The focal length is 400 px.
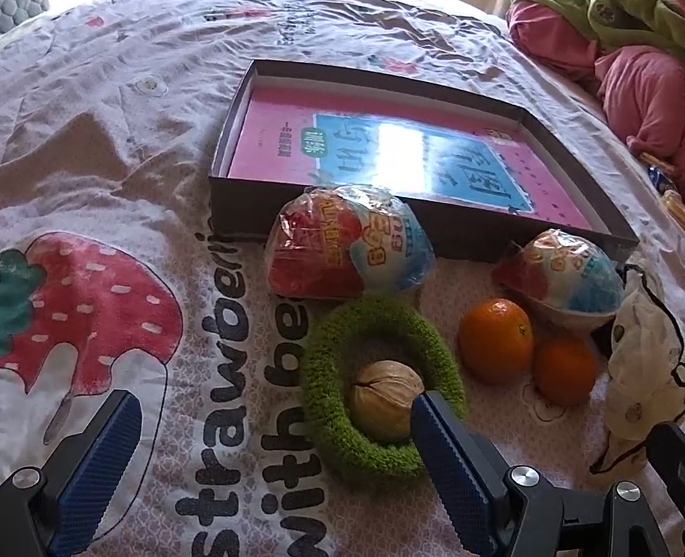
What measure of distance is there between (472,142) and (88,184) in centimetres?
32.6

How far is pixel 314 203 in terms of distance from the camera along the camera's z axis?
16.3 centimetres

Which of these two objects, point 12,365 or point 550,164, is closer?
point 12,365

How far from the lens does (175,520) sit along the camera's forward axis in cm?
10.9

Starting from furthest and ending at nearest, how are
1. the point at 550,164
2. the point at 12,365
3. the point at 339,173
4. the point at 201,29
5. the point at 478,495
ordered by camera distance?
the point at 201,29 > the point at 550,164 > the point at 339,173 > the point at 12,365 > the point at 478,495

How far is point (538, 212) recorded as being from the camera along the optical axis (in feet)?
0.920

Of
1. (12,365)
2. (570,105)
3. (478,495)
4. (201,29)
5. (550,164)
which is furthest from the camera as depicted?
(570,105)

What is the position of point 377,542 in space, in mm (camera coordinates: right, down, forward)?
(17, 95, 122)

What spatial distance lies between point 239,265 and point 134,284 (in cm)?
5.3

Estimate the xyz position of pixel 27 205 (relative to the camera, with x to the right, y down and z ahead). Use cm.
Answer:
(-20.3, -5.0, 19.6)

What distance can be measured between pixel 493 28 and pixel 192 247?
39.90 inches

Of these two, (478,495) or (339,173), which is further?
(339,173)

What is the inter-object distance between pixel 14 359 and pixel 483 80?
0.631 m

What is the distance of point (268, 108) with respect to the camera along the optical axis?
318mm

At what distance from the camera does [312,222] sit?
161 mm

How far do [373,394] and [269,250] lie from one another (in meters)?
0.074

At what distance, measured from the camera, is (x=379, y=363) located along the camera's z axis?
15.4cm

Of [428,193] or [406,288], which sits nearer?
[406,288]

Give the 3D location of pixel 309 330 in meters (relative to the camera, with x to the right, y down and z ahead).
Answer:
(-0.015, 0.023, 0.175)

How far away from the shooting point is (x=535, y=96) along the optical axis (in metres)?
0.546

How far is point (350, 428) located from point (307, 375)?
0.025m

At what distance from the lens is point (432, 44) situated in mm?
597

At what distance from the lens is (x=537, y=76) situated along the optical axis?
1.998ft
